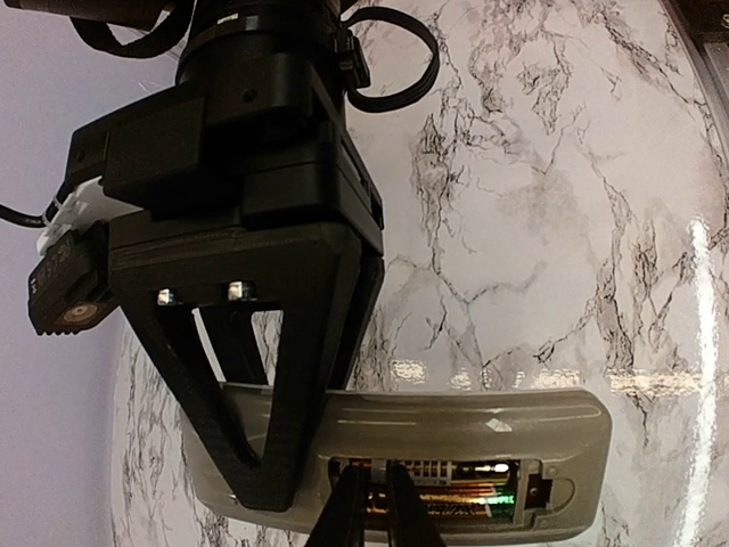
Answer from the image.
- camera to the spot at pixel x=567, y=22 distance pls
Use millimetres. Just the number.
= 239
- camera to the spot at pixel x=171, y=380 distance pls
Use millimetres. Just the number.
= 91
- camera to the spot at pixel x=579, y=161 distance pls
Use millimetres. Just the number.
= 215
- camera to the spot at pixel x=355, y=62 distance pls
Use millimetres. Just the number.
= 108
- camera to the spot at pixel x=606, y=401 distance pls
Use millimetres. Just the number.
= 176
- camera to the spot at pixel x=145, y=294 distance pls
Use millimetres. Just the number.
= 85
